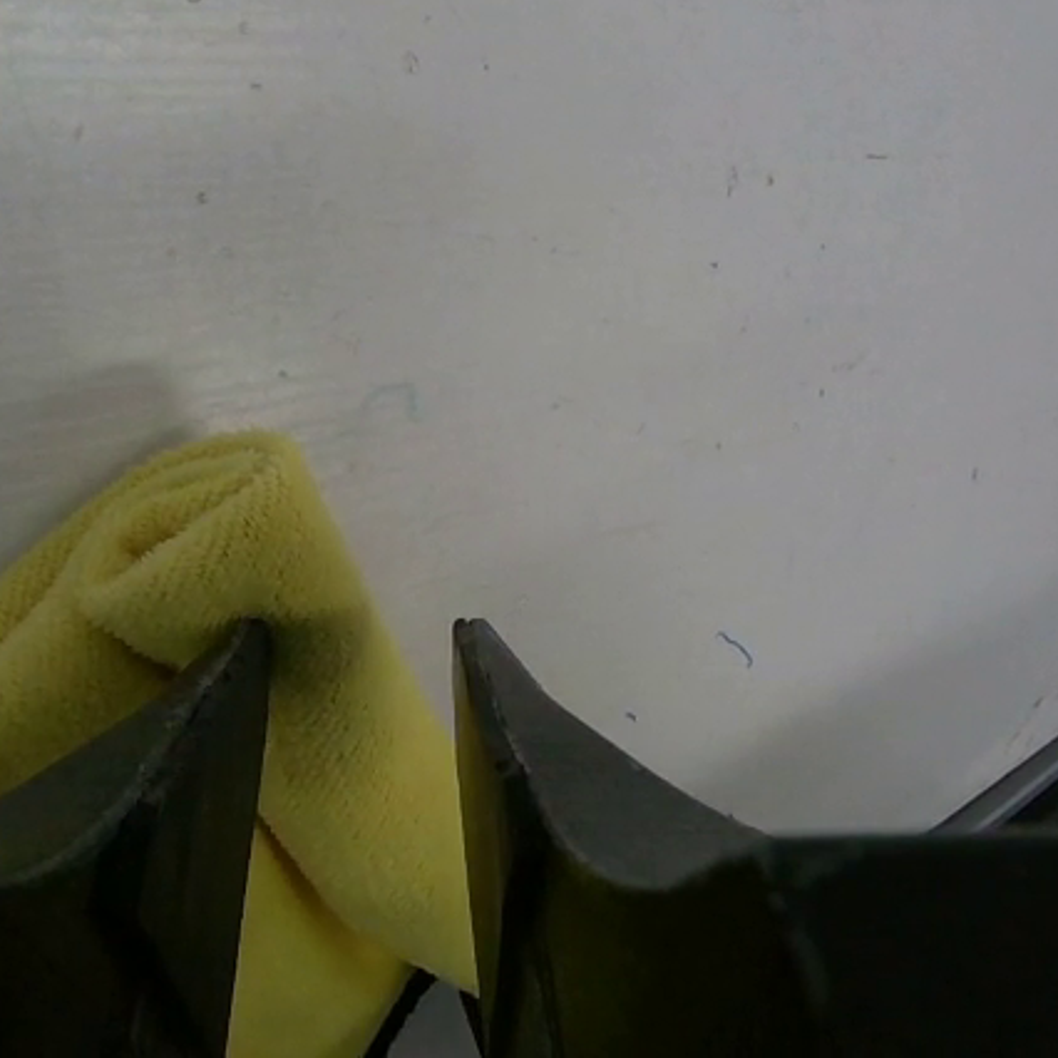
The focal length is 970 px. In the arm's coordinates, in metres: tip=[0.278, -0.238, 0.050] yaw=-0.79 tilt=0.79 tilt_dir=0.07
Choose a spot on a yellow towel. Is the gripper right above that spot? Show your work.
Yellow towel: pixel (214, 535)
Spot straight below the gripper: (330, 607)
Offset right in the picture ≈ -0.018 m
Offset up in the picture ≈ 0.015 m
Picture right, in the arm's axes = (cos(yaw), sin(yaw)) = (cos(-0.79), sin(-0.79)) = (0.704, -0.710)
Picture up, in the arm's axes = (-sin(yaw), cos(yaw)) = (0.710, 0.704)
Move = offset right × picture right + offset up × picture up = -0.018 × (0.704, -0.710) + 0.015 × (0.710, 0.704) = (-0.002, 0.023) m
Goal = tip + move = (0.278, -0.238) + (-0.002, 0.023) = (0.276, -0.215) m
Distance to move = √((-0.002)² + 0.023²) = 0.023 m
Lined up (within 0.02 m)? 0.023 ≥ 0.02, so no
